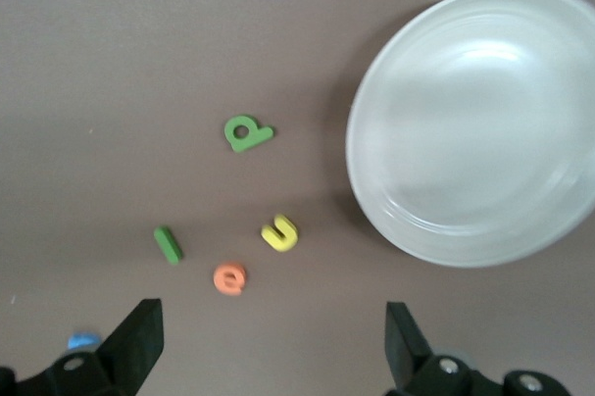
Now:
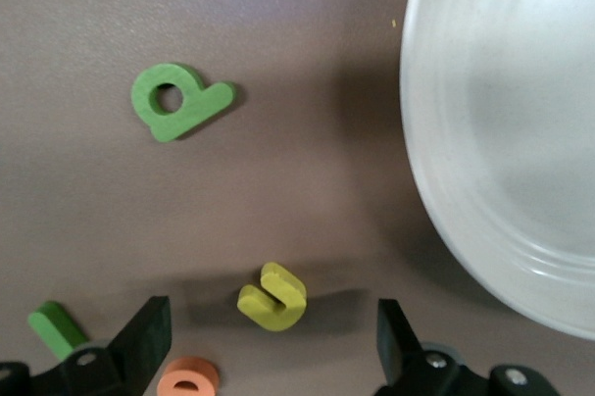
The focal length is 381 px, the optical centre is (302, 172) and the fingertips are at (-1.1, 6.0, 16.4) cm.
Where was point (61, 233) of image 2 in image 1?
[176, 191]
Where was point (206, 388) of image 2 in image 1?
[240, 278]
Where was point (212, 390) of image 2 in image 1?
[243, 280]
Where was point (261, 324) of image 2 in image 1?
[273, 246]
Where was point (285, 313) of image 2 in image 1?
[286, 241]
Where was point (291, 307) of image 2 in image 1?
[289, 238]
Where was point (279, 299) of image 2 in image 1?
[284, 234]
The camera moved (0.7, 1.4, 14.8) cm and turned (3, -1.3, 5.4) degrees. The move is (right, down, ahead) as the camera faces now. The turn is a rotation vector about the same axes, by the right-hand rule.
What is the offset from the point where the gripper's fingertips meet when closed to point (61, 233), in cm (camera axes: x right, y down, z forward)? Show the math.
Same point in image 1: (176, 191)
Lens distortion: small
Corrected for the turn = (176, 191) rotated by (-3, 1.3, -5.4) degrees = (188, 222)
Disparity in x = 188 - 61 = 127 px
Pixels from centre = 188 - 302 = -114 px
Depth = (focal length · move right - pixels from centre · move ahead) / disparity = (381 · 0.7 - (-114) · 14.8) / 127 = (266.7 - (-1687.2)) / 127 = 1953.9 / 127 = 15.4 cm
Right of the camera ≈ -9.9 cm
Down from the camera ≈ 2.5 cm
Offset = (right, down, depth) - fingertips = (-9.9, 2.5, 15.4) - (-1.1, 6.0, 16.4) = (-8.8, -3.5, -1.0) cm
Between the fingers? no
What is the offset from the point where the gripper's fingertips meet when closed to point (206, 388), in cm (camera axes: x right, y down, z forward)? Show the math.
Same point in image 1: (240, 278)
Lens distortion: small
Corrected for the turn = (240, 278) rotated by (-3, 1.3, -5.4) degrees = (259, 305)
Disparity in y = 305 - 388 = -83 px
Pixels from centre = 305 - 172 = 133 px
Depth = (focal length · move down - pixels from centre · move ahead) / disparity = (381 · 1.4 - 133 · 14.8) / (-83) = (533.4 - 1968.4) / (-83) = -1435 / (-83) = 17.3 cm
Right of the camera ≈ -4.4 cm
Down from the camera ≈ 10.0 cm
Offset = (right, down, depth) - fingertips = (-4.4, 10.0, 17.3) - (-1.1, 6.0, 16.4) = (-3.3, 4.0, 0.9) cm
Between the fingers? no
